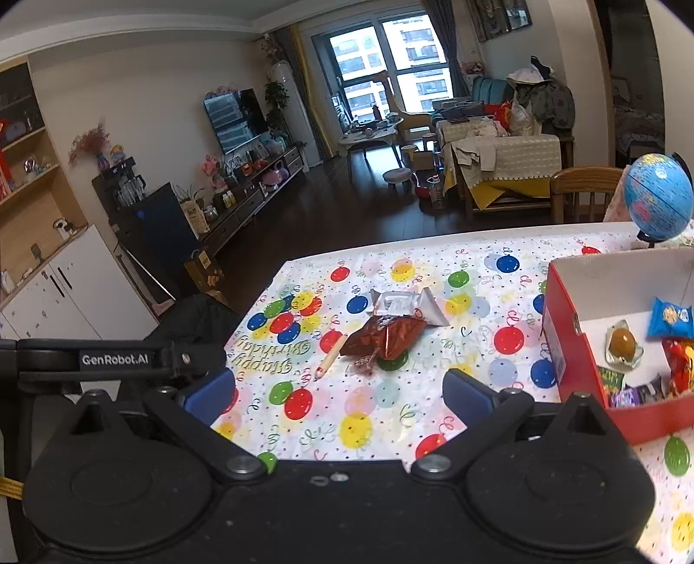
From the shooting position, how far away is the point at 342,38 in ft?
12.201

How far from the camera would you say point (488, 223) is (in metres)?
1.952

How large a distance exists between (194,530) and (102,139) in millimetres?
2652

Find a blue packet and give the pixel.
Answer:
(670, 319)

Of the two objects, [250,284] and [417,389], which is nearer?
[417,389]

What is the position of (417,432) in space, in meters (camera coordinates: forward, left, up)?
(0.338, -0.088, -0.155)

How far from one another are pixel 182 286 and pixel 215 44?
315.2 centimetres

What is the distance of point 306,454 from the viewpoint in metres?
0.355

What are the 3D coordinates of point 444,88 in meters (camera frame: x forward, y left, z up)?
(3.860, -1.523, 3.042)

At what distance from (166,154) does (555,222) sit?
2981 millimetres

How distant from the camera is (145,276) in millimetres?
2178

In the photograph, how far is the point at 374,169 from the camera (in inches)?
142.09

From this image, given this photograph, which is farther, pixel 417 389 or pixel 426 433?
pixel 417 389

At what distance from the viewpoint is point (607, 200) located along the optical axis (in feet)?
2.274

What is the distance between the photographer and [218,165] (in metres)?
3.061

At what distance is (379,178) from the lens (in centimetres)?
331.9

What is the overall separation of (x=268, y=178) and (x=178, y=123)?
4.290 feet

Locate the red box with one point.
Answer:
(573, 347)

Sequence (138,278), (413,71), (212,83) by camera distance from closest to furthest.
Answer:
(138,278)
(212,83)
(413,71)
